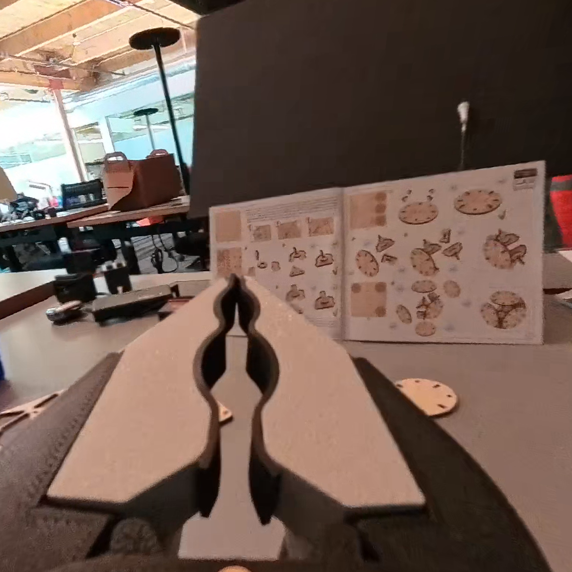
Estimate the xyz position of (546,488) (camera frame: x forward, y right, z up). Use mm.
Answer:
(244, 147, -119)

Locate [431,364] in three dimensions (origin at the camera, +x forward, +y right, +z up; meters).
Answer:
(0.388, 0.131, -0.076)

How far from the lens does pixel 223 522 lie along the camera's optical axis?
9.21 inches

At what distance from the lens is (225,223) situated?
0.524 meters

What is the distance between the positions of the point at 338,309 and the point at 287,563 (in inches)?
16.25

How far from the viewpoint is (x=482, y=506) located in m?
0.065

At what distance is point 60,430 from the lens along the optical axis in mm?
69

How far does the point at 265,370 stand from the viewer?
0.102 m

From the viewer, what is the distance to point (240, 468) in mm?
278

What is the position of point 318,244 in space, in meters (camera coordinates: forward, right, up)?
(0.472, 0.033, 0.044)

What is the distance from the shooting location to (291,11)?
53.0 centimetres

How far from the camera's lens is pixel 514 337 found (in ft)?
1.341

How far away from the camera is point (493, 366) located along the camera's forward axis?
375 mm
